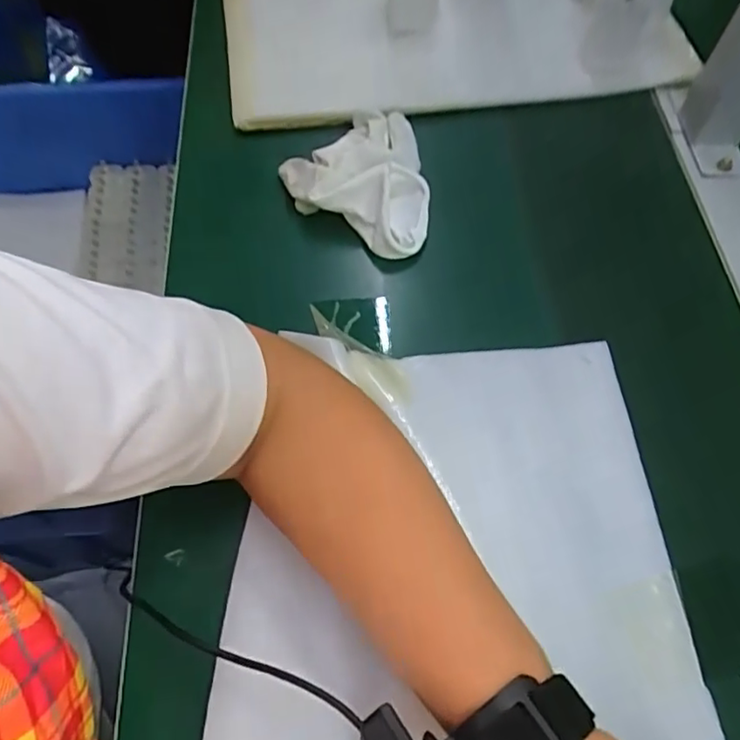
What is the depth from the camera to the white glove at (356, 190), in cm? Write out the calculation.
Edges: (284, 185), (428, 185)
Actual size across the line of sight ≈ 10.8 cm
Size in pixels = 428 − 284 = 144 px
Focal length ≈ 580 px
Distance from the camera = focal length × actual size / size in pixels = 580 × 10.8 / 144 = 43.5 cm
